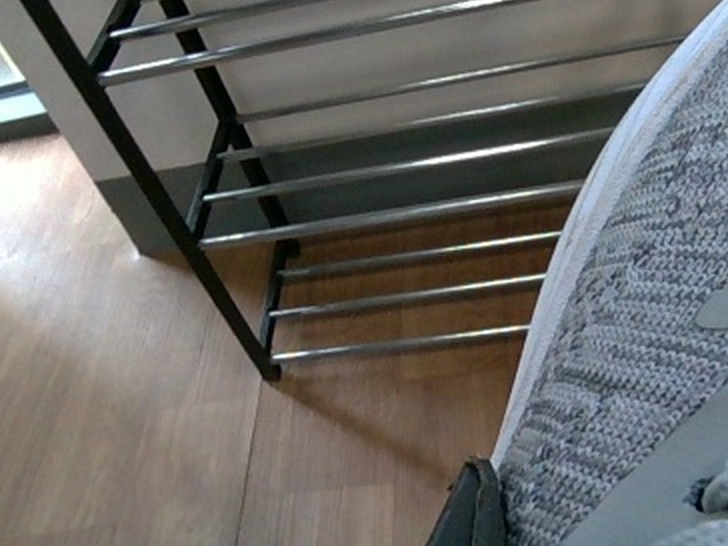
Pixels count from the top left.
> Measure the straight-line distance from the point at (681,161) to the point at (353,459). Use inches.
24.9 in or so.
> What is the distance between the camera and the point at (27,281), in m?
1.023 m, roughly.
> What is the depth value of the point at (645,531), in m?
Around 0.068 m.
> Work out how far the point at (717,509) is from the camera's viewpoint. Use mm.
Somewhere near 65 mm.
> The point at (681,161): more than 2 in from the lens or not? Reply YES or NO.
YES
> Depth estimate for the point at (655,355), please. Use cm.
7.9 cm or so.
